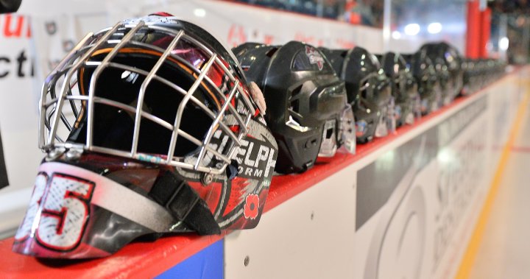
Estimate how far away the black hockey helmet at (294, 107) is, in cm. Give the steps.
Opposite edges: (255, 42), (302, 172)
Physical span ≈ 27.7 cm
Span in pixels = sqrt((302 - 255)^2 + (172 - 42)^2) = 138 px
Focal length ≈ 480 px
Depth = focal length * physical span / span in pixels = 480 * 27.7 / 138 = 96.3 cm
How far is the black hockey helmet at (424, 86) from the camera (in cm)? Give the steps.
Opposite edges: (415, 52), (434, 111)
Physical span ≈ 25.6 cm
Span in pixels = sqrt((434 - 415)^2 + (111 - 52)^2) = 62 px
Depth = focal length * physical span / span in pixels = 480 * 25.6 / 62 = 198.2 cm
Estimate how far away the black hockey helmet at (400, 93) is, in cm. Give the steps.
Opposite edges: (392, 51), (412, 123)
Physical span ≈ 25.4 cm
Span in pixels = sqrt((412 - 392)^2 + (123 - 51)^2) = 75 px
Depth = focal length * physical span / span in pixels = 480 * 25.4 / 75 = 162.6 cm
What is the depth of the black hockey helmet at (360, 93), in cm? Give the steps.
Opposite edges: (348, 49), (383, 136)
Physical span ≈ 25.9 cm
Span in pixels = sqrt((383 - 348)^2 + (136 - 49)^2) = 94 px
Depth = focal length * physical span / span in pixels = 480 * 25.9 / 94 = 132.3 cm
